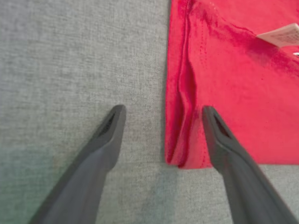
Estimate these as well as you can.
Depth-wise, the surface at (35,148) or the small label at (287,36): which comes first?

The surface at (35,148) is closer.

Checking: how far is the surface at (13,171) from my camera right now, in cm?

Roughly 8.1 centimeters.

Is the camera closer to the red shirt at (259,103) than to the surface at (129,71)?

No

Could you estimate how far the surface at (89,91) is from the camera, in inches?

The surface at (89,91) sits about 3.8 inches away.

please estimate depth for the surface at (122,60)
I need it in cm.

The camera is 10.7 centimeters from the surface at (122,60).

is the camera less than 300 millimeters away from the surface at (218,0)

Yes

